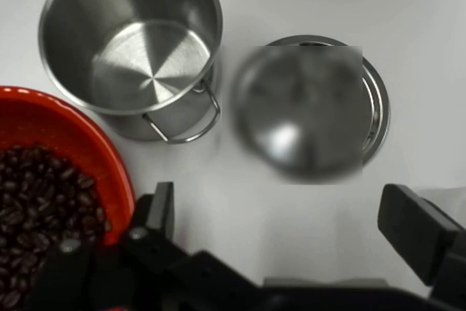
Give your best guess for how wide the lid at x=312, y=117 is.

87 millimetres.

